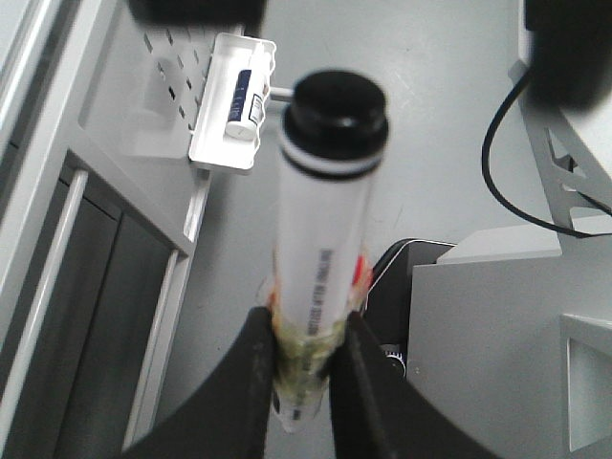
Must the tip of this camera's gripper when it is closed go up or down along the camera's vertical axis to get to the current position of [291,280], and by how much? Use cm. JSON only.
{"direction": "up", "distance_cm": 2.0}

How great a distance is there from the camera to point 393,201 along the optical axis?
108.8 centimetres

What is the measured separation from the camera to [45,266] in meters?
0.324

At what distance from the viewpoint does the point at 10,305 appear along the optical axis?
27.8 centimetres

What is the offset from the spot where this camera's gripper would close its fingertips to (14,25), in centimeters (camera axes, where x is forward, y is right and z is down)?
(14.0, -15.7, -13.3)

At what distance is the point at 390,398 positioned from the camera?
0.252 ft

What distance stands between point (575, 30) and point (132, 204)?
0.394 metres

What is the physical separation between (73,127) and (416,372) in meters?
0.678

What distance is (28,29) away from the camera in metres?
0.266

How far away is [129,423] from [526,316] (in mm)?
481

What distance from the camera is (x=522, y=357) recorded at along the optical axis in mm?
549

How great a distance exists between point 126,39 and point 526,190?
0.966 metres

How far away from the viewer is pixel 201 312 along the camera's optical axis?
3.413 feet

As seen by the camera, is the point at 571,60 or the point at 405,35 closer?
the point at 571,60

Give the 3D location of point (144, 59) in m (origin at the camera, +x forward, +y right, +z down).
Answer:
(0.435, -0.148, -0.138)

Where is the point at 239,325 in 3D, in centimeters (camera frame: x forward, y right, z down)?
(103.5, -14.7, 25.2)

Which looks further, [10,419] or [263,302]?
[10,419]

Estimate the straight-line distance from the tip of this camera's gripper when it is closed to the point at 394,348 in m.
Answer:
0.804

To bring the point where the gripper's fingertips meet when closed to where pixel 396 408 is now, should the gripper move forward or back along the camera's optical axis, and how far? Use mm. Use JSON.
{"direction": "back", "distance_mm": 42}

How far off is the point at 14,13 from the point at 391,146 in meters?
0.941

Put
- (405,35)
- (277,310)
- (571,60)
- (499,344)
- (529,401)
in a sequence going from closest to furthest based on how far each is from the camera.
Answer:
(277,310), (571,60), (529,401), (499,344), (405,35)

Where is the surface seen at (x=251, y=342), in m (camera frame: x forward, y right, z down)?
(0.093, -0.011, 0.026)

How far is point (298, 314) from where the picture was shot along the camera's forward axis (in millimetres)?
94

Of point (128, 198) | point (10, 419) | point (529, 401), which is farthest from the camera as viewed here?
point (529, 401)

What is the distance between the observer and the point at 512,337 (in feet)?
1.871

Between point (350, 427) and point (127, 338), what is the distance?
37.16 inches

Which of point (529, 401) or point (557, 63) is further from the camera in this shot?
point (529, 401)
